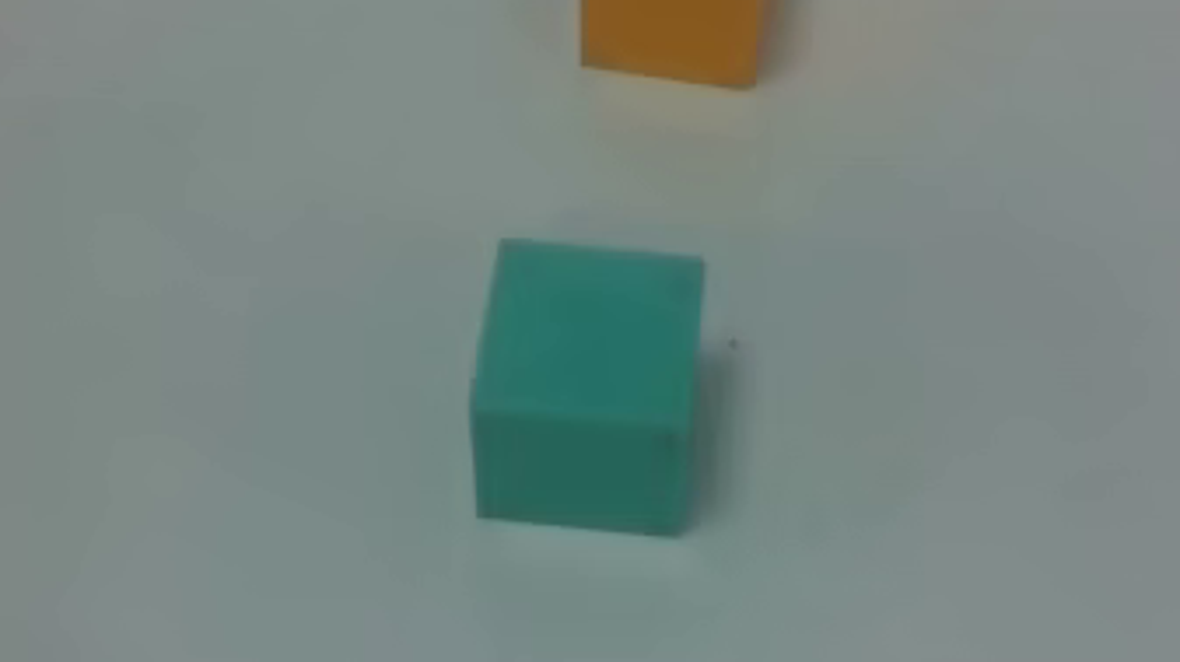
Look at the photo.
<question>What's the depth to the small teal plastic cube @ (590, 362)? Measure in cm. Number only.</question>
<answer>39.0</answer>
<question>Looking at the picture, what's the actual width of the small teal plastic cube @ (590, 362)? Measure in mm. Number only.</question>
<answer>41</answer>
